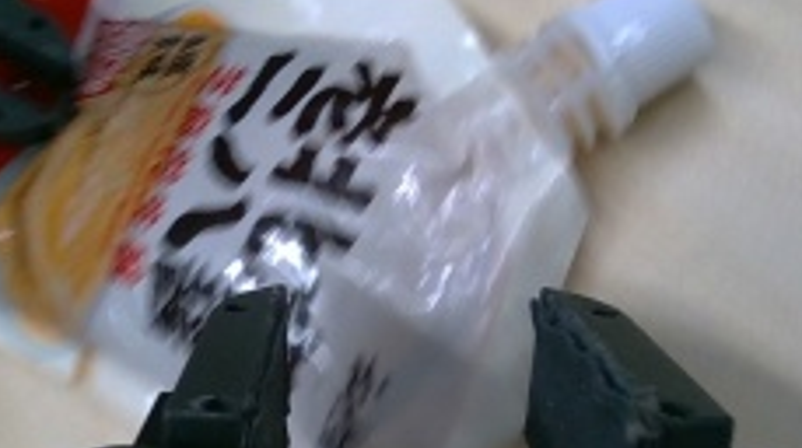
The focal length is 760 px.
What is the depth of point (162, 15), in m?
0.177
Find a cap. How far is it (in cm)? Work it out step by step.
Location: (649, 33)
Endpoints: (601, 62), (695, 0)
Size in the image = sqrt((695 - 601)^2 + (62 - 0)^2) = 113 px
Real size: about 1.5 cm
Depth = focal length * real size / size in the image = 760 * 1.5 / 113 = 10.1 cm
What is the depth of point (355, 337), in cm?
11.8
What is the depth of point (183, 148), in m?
0.140
